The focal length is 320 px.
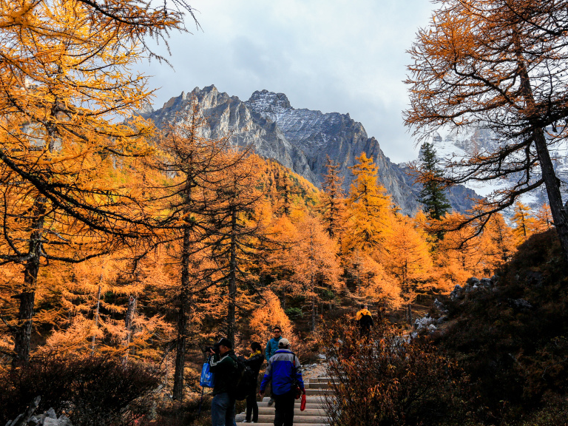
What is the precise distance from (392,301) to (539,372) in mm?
16236

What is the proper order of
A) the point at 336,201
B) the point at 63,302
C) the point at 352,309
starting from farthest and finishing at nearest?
the point at 336,201, the point at 352,309, the point at 63,302

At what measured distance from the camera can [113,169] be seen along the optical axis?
6795mm

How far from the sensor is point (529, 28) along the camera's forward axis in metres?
5.62

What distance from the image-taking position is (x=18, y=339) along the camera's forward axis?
749 centimetres

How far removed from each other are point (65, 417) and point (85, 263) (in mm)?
10641

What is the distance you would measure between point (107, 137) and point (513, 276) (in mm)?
12072

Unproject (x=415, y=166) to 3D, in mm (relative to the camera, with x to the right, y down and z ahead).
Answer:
(3972, -1388, 9752)

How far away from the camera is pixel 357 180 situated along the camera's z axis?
29.0 m

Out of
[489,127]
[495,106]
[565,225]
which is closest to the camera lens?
[489,127]

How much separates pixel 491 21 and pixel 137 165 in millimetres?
6746

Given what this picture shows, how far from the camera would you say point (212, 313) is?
15.4 metres

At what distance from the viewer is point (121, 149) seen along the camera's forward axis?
236 inches

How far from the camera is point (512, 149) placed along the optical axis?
7645mm

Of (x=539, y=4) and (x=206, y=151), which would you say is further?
(x=206, y=151)

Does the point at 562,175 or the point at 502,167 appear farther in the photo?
the point at 562,175

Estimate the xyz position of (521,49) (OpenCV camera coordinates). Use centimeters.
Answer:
(416, -287, 568)

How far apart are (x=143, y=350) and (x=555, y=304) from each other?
15418 mm

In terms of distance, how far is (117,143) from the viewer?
5910mm

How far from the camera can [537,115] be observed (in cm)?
475

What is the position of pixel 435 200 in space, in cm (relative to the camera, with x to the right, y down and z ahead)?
(1815, -151, 3843)

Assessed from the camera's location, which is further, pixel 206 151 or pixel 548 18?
pixel 206 151

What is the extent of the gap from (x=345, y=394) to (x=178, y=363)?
9928mm
